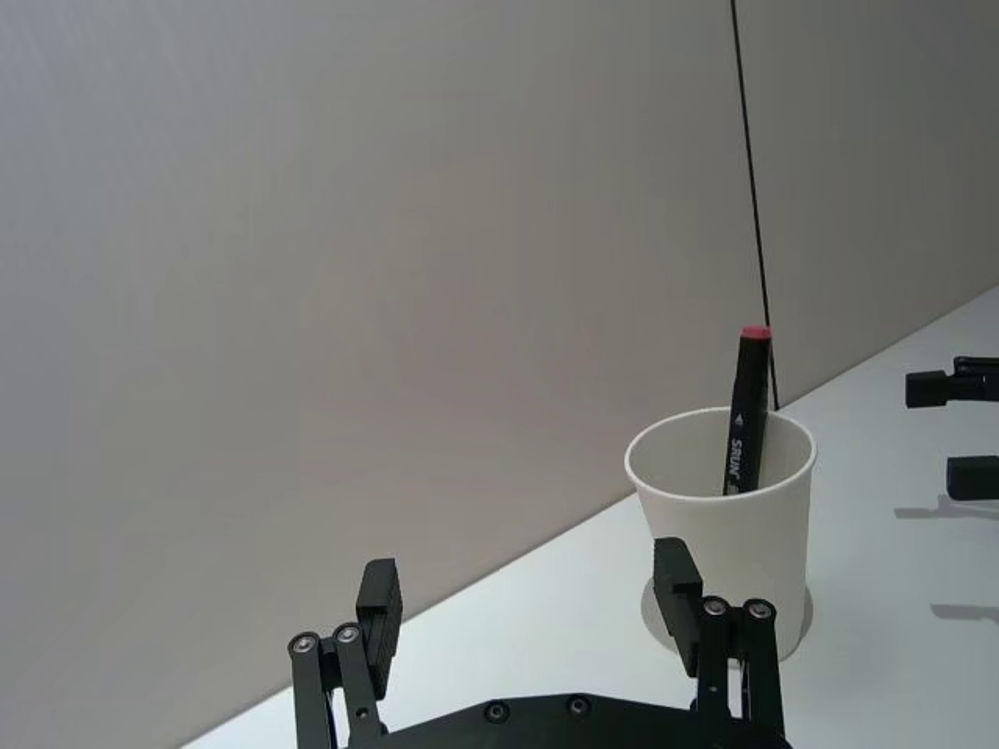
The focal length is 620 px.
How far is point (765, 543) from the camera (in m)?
0.277
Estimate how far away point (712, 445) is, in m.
0.336
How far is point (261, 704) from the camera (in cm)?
37.0
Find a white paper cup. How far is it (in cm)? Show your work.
Location: (723, 523)
Endpoints: (648, 526), (807, 537)
Size in the image = √((807 − 648)² + (537 − 526)²) = 159 px
Actual size ≈ 7.5 cm
Distance = focal length × actual size / size in the image = 620 × 7.5 / 159 = 29.2 cm
